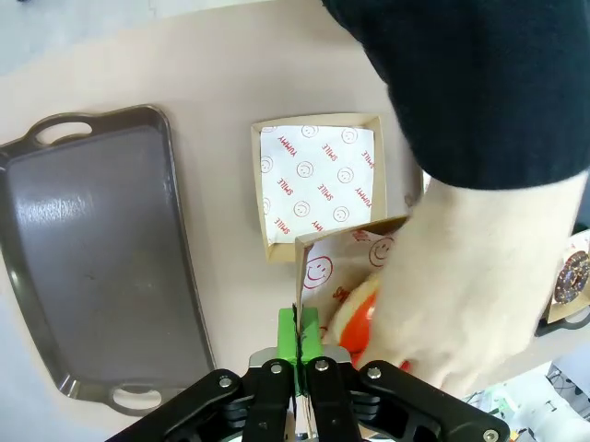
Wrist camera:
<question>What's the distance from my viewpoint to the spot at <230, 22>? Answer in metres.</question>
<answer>0.312 metres or so.</answer>
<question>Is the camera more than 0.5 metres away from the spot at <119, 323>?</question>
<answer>No.</answer>
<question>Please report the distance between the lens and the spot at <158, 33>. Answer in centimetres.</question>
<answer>That's 30.8 centimetres.</answer>
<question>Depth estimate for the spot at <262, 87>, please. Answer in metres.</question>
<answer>The spot at <262, 87> sits about 0.332 metres away.</answer>
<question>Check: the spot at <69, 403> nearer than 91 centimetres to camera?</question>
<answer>Yes.</answer>
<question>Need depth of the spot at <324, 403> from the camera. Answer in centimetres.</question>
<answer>8.2 centimetres.</answer>
